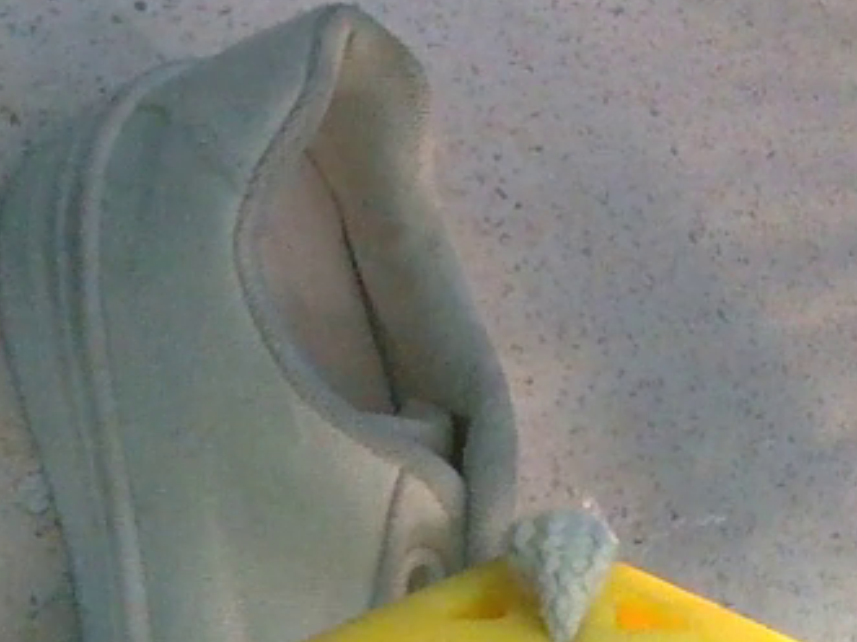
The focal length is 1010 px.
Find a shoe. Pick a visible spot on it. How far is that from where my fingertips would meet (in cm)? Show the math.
Where the fingertips would meet: at (562, 619), depth ~ 9.3 cm
Shoe: at (257, 374), depth ~ 17.3 cm
Ahead = object depth - fingertip depth = 17.3 - 9.3 = 8.0 cm
Right of the fingertips ~ -5.1 cm
Down from the fingertips ~ -1.3 cm
Straight-line distance = sqrt(ahead**2 + right**2 + down**2) = sqrt(8.0**2 + (-5.1)**2 + (-1.3)**2) = 9.6 cm
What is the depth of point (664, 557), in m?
0.327
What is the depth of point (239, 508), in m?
0.176
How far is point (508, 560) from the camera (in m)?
0.085
